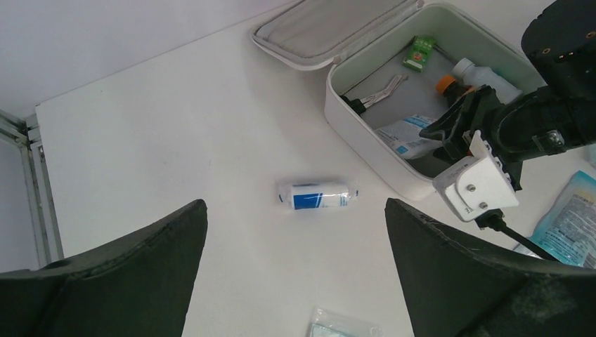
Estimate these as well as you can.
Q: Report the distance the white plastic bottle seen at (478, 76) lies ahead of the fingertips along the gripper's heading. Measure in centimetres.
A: 31.9 cm
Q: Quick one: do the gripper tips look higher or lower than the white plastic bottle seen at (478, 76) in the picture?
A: lower
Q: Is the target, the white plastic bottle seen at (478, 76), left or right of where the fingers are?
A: right
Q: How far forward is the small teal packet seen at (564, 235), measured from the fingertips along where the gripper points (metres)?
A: 0.103 m
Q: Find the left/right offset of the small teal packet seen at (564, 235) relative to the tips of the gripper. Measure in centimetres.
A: right 35.2 cm
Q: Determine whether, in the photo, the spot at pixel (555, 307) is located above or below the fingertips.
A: below
